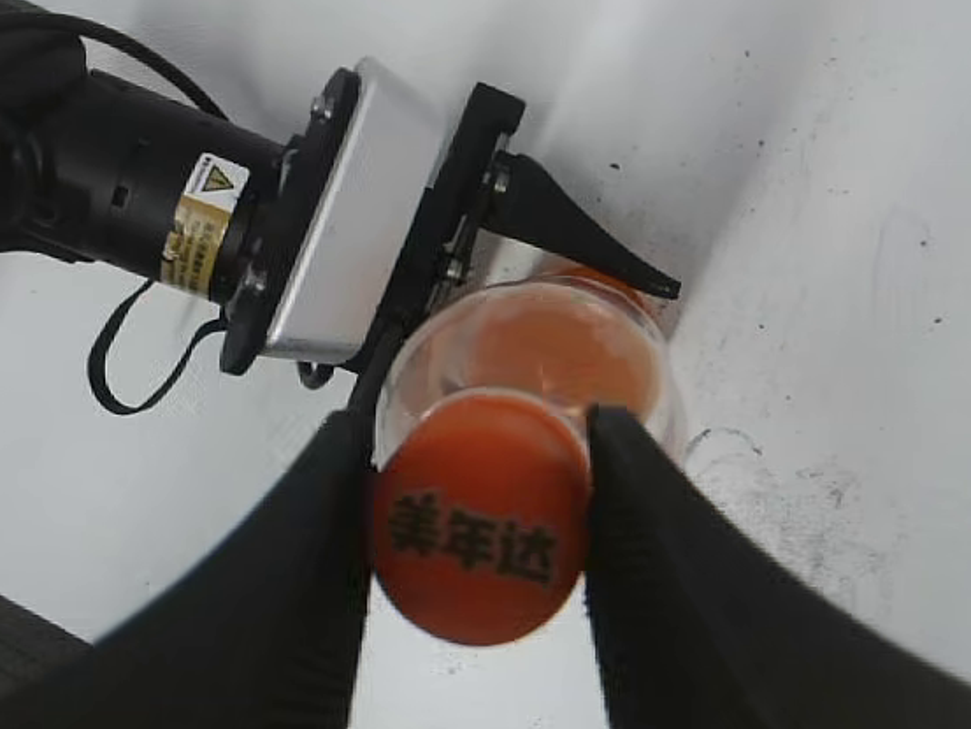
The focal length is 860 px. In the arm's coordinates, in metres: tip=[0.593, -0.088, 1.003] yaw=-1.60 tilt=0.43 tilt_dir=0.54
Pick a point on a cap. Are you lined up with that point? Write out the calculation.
Cap: at (480, 520)
Spot straight below the gripper: (481, 481)
Gap right in the picture ≈ 0.004 m
Gap up in the picture ≈ 0.000 m
Picture right, in the arm's axes = (cos(yaw), sin(yaw)) = (cos(-1.60), sin(-1.60)) = (-0.029, -1.000)
Picture up, in the arm's axes = (-sin(yaw), cos(yaw)) = (1.000, -0.029)
Move = gap right · picture right + gap up · picture up = 0.004 · (-0.029, -1.000) + 0.000 · (1.000, -0.029) = (0.000, -0.004) m
Goal = tip + move = (0.593, -0.088) + (0.000, -0.004) = (0.593, -0.092) m
Length of the move = √(0.000² + (-0.004)²) = 0.004 m
Lined up (within 0.02 m)? 0.004 < 0.02, so yes
